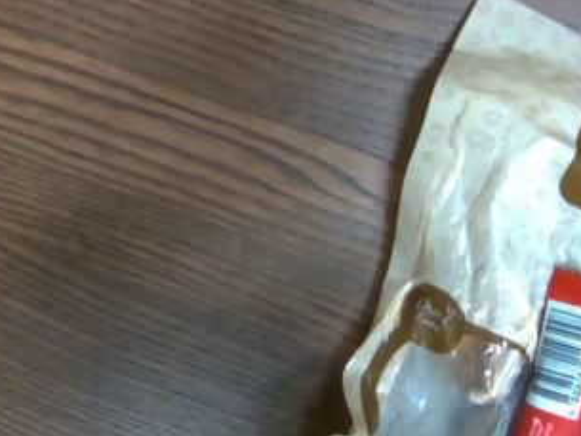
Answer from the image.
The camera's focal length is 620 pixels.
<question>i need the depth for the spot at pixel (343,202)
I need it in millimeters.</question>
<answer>~220 mm.</answer>
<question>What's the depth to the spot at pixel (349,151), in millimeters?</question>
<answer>~219 mm.</answer>
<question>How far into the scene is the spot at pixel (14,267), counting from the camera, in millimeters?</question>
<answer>~226 mm.</answer>
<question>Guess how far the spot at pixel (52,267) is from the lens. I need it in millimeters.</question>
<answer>~226 mm.</answer>
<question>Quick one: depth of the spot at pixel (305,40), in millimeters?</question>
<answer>~216 mm.</answer>
